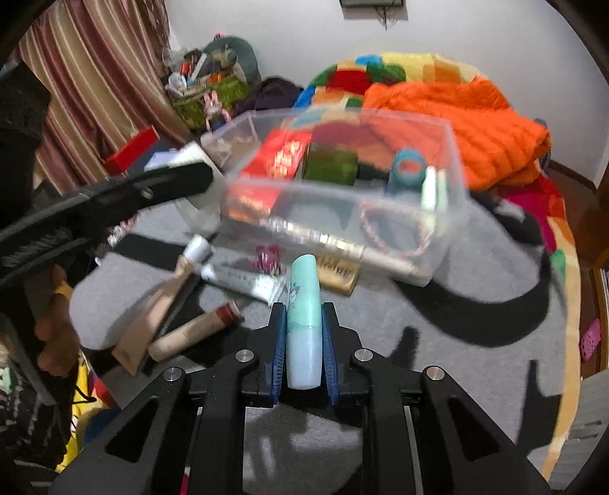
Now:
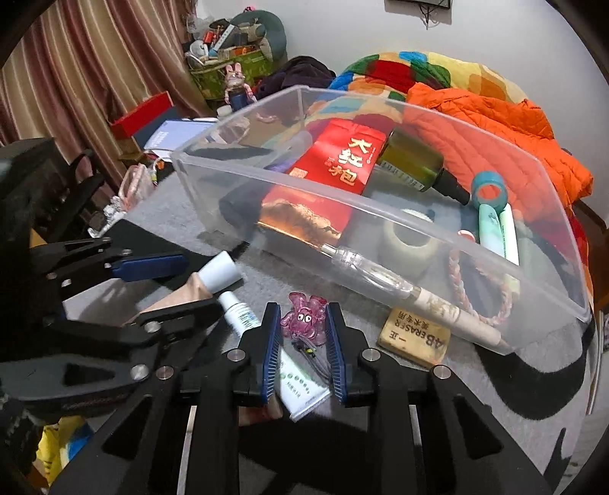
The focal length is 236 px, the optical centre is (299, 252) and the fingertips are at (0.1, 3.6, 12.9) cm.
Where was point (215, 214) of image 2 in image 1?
[195, 216]
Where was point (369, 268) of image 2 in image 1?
[290, 229]
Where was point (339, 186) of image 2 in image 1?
[273, 178]
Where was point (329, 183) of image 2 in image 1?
[265, 177]
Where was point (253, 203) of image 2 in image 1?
[216, 202]
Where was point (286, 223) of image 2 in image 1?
[237, 210]
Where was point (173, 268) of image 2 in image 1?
[167, 257]
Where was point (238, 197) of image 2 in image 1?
[207, 199]
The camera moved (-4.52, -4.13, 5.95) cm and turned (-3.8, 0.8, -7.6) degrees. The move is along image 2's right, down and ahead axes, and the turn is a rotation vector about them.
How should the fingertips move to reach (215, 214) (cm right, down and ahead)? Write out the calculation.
Same point in image 1: (195, 216)
Lens distortion: too large to triangulate
Depth ~ 16.1 cm
Right of the camera ~ -6.1 cm
Down from the camera ~ -2.7 cm
Offset = (right, down, depth) - fingertips = (-6.1, -2.7, 16.1) - (0.1, 3.6, 12.9) = (-6.2, -6.3, 3.2) cm
Would closing now pinch that exact spot? no
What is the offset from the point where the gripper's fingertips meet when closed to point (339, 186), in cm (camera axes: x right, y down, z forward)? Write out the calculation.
Same point in image 1: (273, 178)
Lens distortion: small
Without the rotation = (273, 178) rotated by (3.8, -0.8, 7.6) degrees = (280, 157)
Disparity in x = 280 - 339 = -59 px
Pixels from centre = 280 - 299 = -19 px
Depth = (focal length * move right - pixels from centre * move ahead) / disparity = (236 * (-4.52) - (-19) * 5.95) / (-59) = (-1066.72 - (-113.05)) / (-59) = -953.67 / (-59) = 16.2 cm
Right of the camera ~ 2.9 cm
Down from the camera ~ -4.7 cm
Offset = (right, down, depth) - fingertips = (2.9, -4.7, 16.2) - (0.1, 3.6, 12.9) = (2.8, -8.3, 3.3) cm
Would closing now pinch that exact spot? no
